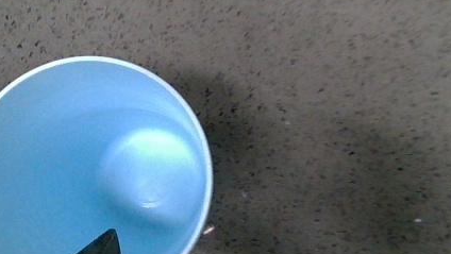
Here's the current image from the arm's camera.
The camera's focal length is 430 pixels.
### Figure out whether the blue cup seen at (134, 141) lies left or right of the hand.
left

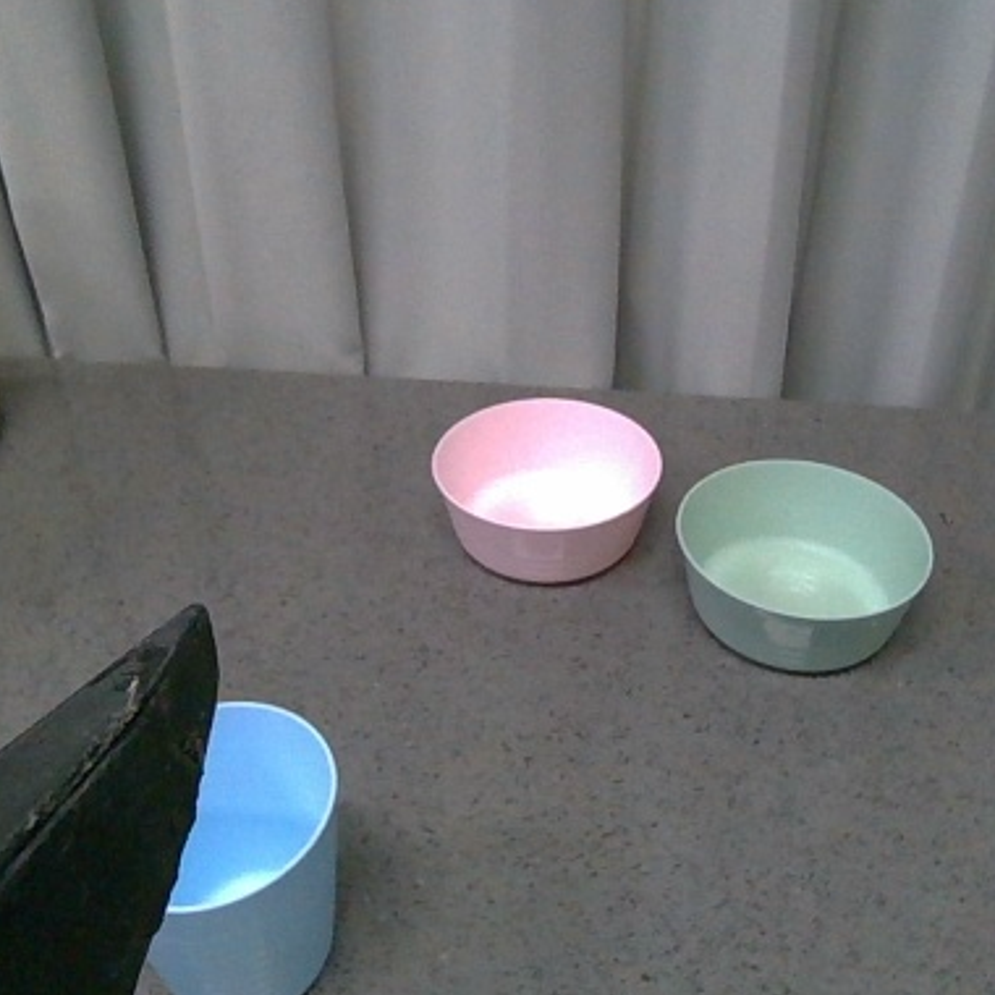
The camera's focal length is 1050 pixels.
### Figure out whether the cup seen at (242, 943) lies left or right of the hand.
left

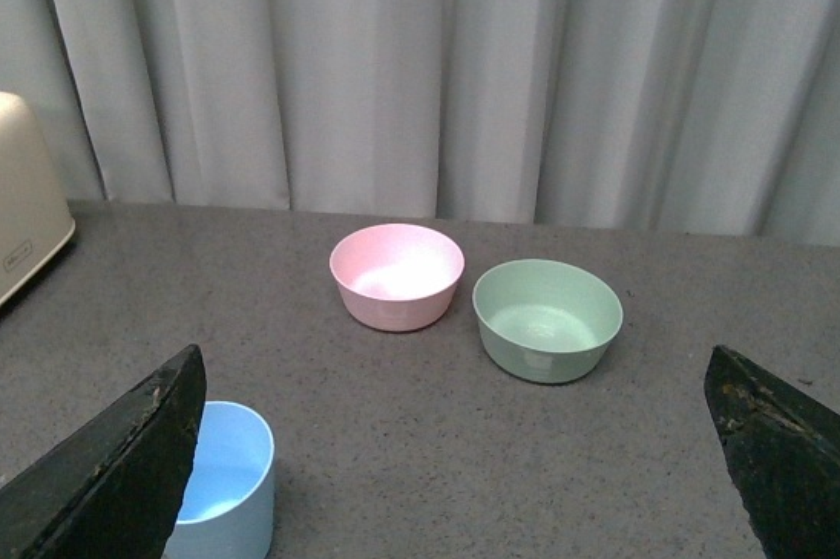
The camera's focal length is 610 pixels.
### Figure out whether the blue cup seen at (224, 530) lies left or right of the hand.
left

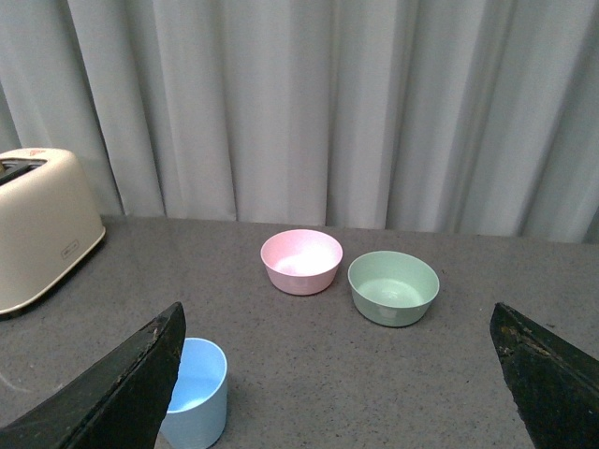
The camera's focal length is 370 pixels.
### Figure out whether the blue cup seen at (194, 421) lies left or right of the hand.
left

